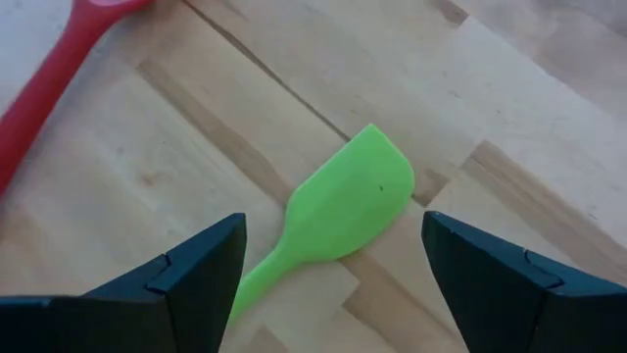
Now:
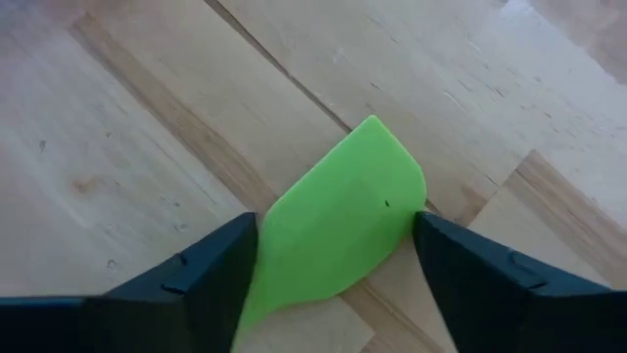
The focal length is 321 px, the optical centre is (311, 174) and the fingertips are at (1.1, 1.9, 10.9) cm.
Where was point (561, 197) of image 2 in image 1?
[508, 175]
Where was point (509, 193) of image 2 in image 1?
[467, 174]
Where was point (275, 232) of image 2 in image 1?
[294, 211]
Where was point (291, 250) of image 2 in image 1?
[308, 223]
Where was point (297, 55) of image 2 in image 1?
[298, 77]
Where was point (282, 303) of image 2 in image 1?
[300, 260]
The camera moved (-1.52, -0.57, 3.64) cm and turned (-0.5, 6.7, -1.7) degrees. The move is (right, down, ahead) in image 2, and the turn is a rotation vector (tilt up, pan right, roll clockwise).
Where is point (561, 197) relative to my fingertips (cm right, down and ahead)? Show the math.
Match in image 1: (508, 175)
Lens distortion: small
Corrected for the turn = (508, 175) rotated by (0.5, -6.7, 1.7) degrees = (460, 177)
Disparity in x = 460 - 561 = -101 px
Pixels from centre = 460 - 311 = 149 px
Depth = (focal length * move right - pixels from centre * move ahead) / disparity = (321 * (-1.52) - 149 * 3.64) / (-101) = (-487.92 - 542.36) / (-101) = -1030.28 / (-101) = 10.2 cm
Right of the camera ≈ 8.1 cm
Down from the camera ≈ 0.8 cm
From the fingertips = (right, down, depth) - fingertips = (8.1, 0.8, 10.2) - (1.1, 1.9, 10.9) = (7.0, -1.1, -0.7) cm
Would closing now pinch that exact spot? no
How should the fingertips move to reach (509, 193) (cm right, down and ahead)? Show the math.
Match in image 1: (467, 174)
Lens distortion: small
Corrected for the turn = (467, 174) rotated by (0.5, -6.7, 1.7) degrees = (423, 175)
Disparity in x = 423 - 509 = -86 px
Pixels from centre = 423 - 311 = 112 px
Depth = (focal length * move right - pixels from centre * move ahead) / disparity = (321 * (-1.52) - 112 * 3.64) / (-86) = (-487.92 - 407.68) / (-86) = -895.6 / (-86) = 10.4 cm
Right of the camera = (x - centre x) * depth / focal length = (509 - 311) * 10.4 / 321 = 6.4 cm
Down from the camera = (y - centre y) * depth / focal length = (193 - 174) * 10.4 / 321 = 0.6 cm
From the fingertips = (right, down, depth) - fingertips = (6.4, 0.6, 10.4) - (1.1, 1.9, 10.9) = (5.3, -1.3, -0.5) cm
Would closing now pinch that exact spot? no
